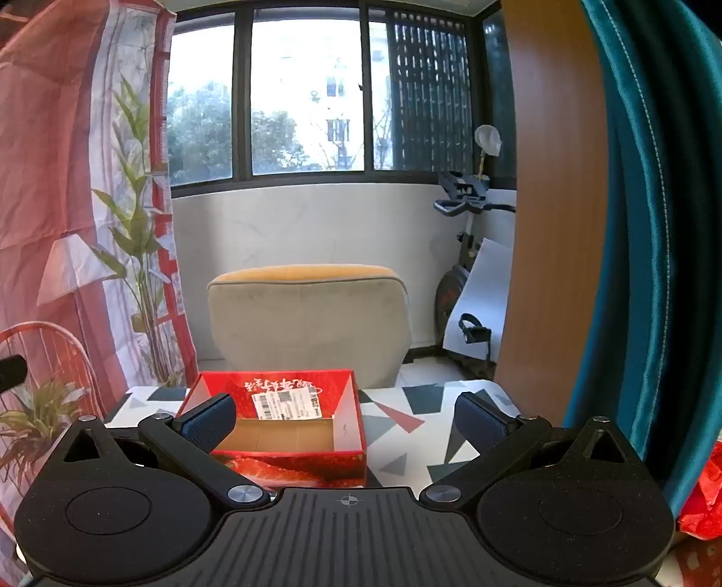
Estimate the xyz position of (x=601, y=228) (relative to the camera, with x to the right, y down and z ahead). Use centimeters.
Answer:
(43.6, -14.9, 43.6)

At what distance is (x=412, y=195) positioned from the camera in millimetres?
1871

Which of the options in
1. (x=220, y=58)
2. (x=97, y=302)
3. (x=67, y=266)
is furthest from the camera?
(x=220, y=58)

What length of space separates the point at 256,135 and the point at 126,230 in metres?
1.286

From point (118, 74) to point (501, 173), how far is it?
202.0 centimetres

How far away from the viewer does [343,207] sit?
1843 millimetres

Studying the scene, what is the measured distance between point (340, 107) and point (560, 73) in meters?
1.601

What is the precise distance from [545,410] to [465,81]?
216.4 cm

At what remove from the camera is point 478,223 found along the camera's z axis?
5.124 feet

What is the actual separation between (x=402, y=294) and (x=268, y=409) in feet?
1.201

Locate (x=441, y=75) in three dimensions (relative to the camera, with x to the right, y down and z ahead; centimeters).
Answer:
(64.6, -159.2, 174.9)

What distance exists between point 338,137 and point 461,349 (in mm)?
1387

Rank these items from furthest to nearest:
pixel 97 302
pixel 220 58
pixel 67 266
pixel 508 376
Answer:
pixel 220 58 > pixel 508 376 > pixel 97 302 > pixel 67 266

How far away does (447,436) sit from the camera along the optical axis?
635 mm

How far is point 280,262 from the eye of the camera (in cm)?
189.6

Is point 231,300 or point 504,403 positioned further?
point 504,403

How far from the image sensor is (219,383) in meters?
0.646

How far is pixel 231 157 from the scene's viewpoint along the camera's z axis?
1.777 m

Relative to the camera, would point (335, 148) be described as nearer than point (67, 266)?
No

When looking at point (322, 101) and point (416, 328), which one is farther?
point (416, 328)

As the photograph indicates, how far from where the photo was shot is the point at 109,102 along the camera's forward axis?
1.913 ft

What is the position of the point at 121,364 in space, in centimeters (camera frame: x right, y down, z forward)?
(-60.6, 13.2, 76.7)

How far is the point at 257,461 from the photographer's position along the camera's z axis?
43.7 cm
